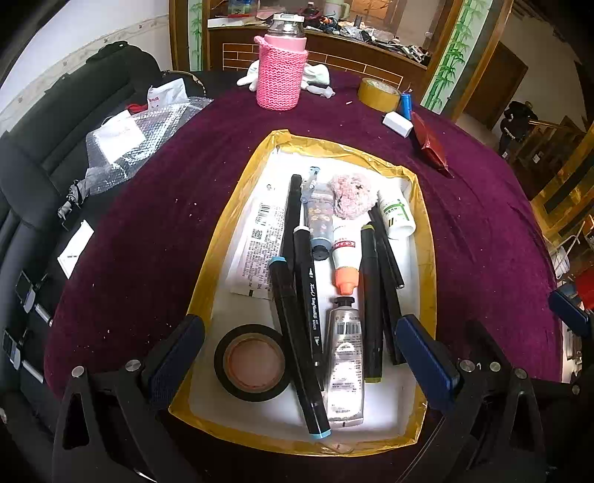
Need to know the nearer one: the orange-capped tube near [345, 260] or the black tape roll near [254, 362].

black tape roll

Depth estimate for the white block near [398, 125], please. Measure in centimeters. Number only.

36.3

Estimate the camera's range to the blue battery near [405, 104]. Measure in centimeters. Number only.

39.3

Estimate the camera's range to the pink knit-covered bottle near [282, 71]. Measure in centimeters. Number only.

27.2

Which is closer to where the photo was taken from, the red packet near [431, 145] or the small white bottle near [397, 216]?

small white bottle

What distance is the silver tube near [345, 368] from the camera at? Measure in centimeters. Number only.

15.6

